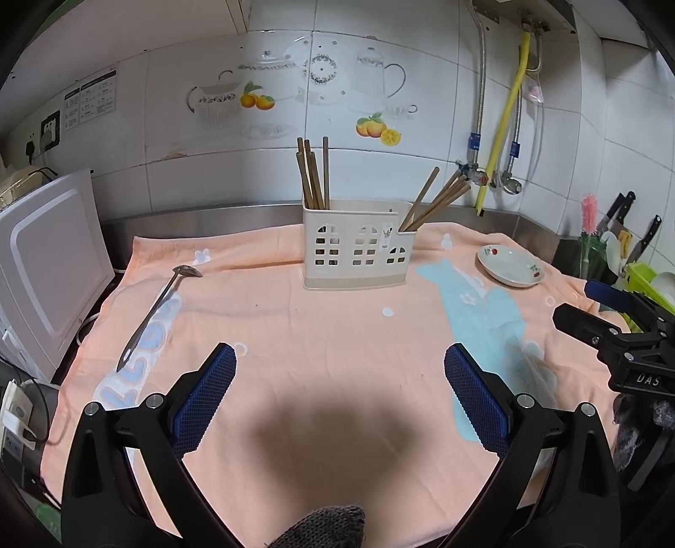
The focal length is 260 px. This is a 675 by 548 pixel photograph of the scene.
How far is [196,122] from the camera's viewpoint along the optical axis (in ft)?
1.222

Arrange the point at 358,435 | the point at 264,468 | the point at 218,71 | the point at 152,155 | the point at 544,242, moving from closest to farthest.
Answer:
the point at 264,468 < the point at 358,435 < the point at 218,71 < the point at 152,155 < the point at 544,242

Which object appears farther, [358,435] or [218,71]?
[218,71]

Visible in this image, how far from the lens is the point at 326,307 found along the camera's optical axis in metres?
0.409

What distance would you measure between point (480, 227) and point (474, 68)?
425mm

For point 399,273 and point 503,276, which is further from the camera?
point 503,276

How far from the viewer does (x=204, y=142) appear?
39.9cm

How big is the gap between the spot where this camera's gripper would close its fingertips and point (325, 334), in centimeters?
23.4

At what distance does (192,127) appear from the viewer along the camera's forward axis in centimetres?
37.5

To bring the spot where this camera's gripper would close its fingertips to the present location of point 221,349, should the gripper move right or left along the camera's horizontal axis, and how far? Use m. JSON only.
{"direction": "left", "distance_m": 0.049}

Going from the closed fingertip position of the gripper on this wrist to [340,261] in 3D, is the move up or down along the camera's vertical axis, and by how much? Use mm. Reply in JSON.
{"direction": "up", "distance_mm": 52}

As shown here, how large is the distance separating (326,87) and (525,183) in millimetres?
630

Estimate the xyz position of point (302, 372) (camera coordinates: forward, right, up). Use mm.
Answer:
(295, -45, -121)

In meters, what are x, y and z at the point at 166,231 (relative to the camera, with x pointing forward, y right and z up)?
(0.440, -0.352, 0.083)

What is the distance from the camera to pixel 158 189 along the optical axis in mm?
415

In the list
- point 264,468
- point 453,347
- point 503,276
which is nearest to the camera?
point 453,347

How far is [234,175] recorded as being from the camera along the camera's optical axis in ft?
1.477

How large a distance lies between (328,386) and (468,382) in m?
0.227

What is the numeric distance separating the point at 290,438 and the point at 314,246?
0.919 ft

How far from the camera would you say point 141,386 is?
0.757 ft

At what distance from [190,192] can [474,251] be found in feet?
2.205

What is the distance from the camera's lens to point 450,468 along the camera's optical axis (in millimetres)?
190

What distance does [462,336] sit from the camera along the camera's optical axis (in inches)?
14.43

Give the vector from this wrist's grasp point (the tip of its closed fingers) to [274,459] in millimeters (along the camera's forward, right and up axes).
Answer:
(66, -63, -145)

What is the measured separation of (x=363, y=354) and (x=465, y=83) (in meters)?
0.615

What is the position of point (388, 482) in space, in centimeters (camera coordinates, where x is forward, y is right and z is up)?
(18.3, 4.6, -19.8)
